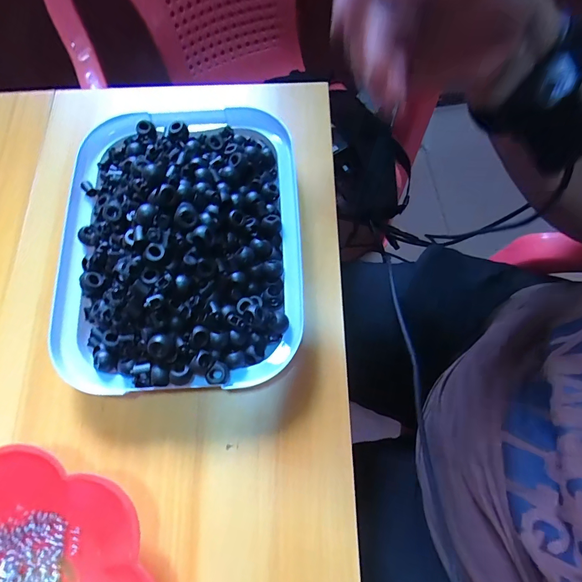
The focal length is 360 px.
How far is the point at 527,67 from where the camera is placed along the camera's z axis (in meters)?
0.226

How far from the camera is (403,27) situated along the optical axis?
20.7 cm

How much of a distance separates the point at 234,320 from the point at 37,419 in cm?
18.2

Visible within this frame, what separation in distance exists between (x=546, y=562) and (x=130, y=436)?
284 millimetres

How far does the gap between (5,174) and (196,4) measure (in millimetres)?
441

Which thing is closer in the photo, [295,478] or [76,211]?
[295,478]

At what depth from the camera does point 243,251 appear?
30.1 cm

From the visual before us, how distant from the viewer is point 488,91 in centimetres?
24.1

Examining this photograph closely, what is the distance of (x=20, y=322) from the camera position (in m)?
0.324

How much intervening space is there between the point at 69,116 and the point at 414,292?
40.6cm

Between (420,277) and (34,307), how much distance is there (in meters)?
0.355

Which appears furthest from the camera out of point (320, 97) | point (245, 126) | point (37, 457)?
point (320, 97)

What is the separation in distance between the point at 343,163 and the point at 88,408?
49.6 centimetres

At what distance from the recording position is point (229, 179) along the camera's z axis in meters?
0.322

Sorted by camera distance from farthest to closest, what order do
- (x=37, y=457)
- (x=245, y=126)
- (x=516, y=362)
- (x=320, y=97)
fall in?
(x=320, y=97) > (x=245, y=126) > (x=516, y=362) > (x=37, y=457)

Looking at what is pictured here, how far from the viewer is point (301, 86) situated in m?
0.401

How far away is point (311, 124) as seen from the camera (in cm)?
40.7

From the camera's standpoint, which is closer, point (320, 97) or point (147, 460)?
point (147, 460)

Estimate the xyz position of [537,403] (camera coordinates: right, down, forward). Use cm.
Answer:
(17.0, 7.7, 25.0)

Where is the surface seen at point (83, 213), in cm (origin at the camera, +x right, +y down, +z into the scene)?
(-18.8, -7.0, 32.8)

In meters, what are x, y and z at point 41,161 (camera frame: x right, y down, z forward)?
(-0.257, -0.133, 0.373)

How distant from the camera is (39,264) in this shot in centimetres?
33.8

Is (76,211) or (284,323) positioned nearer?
(284,323)
